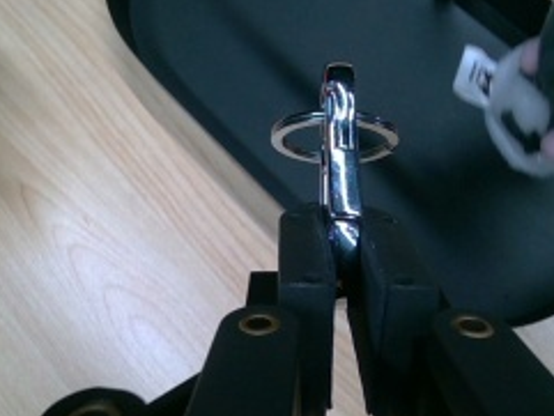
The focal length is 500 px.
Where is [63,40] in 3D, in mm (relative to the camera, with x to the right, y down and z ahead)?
(-120, -94, 289)

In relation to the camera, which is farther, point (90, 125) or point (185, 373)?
point (90, 125)

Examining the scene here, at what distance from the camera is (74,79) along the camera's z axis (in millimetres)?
283

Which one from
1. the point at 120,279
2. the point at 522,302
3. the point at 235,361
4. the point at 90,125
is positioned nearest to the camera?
the point at 235,361

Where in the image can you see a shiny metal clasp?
(339, 171)

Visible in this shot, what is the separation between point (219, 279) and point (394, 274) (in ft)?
0.587

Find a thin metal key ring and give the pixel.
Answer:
(385, 125)

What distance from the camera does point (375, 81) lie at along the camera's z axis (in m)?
0.256

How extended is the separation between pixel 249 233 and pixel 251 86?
78mm

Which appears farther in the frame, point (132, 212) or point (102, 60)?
point (102, 60)

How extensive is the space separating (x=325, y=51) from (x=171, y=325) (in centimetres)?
16.0

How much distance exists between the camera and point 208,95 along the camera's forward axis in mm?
269

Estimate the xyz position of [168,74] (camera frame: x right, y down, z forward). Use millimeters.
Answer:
(-58, -72, 275)

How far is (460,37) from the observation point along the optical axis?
255 mm

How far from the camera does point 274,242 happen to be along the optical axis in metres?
0.249

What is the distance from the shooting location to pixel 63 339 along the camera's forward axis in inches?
9.94

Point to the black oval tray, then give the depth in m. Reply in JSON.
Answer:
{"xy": [212, 24], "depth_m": 0.276}

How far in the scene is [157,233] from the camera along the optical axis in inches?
10.14

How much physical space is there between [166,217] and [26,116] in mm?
102

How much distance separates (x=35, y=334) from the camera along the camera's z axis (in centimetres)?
25.5
